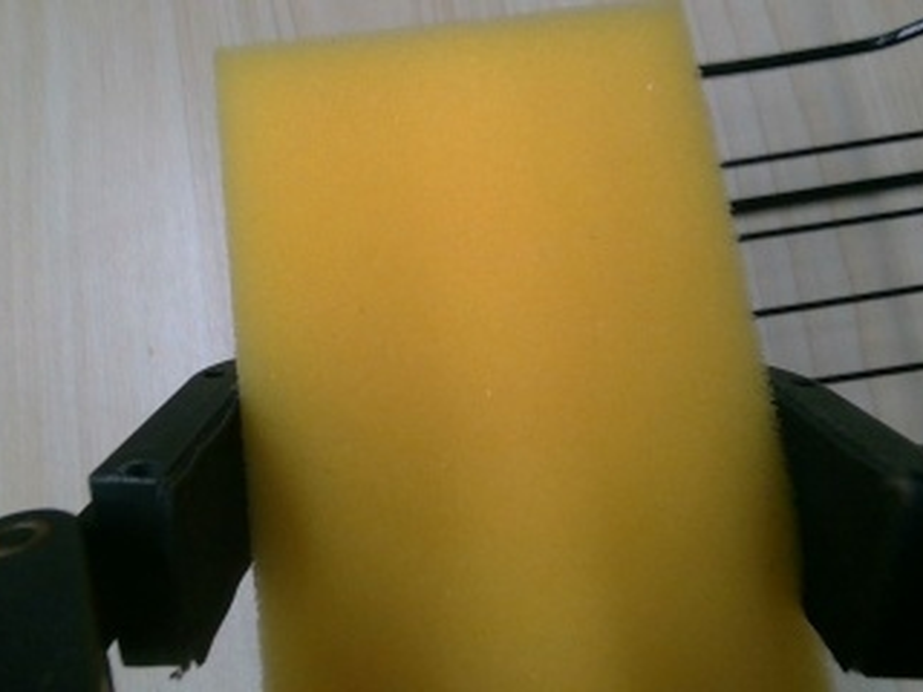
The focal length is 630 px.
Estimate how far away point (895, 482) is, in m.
0.06
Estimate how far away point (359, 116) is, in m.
0.08
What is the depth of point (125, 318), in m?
0.18
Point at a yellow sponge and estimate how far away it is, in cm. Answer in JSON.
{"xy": [523, 537], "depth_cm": 7.4}
